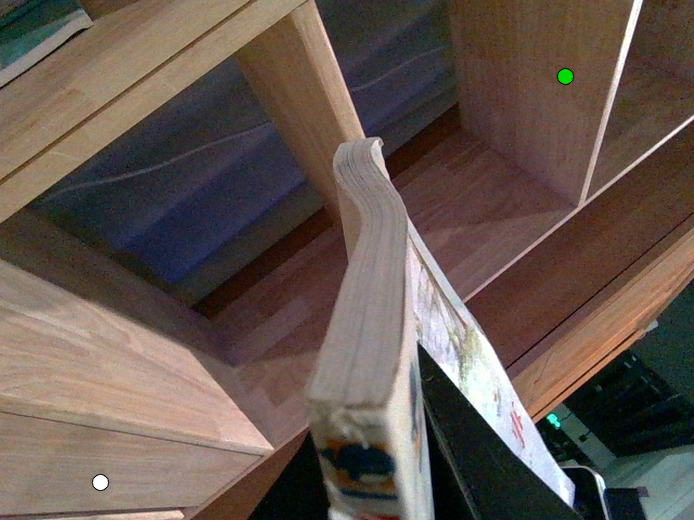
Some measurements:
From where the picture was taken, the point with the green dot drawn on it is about fifty-four centimetres away.
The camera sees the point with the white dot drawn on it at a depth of forty-six centimetres.
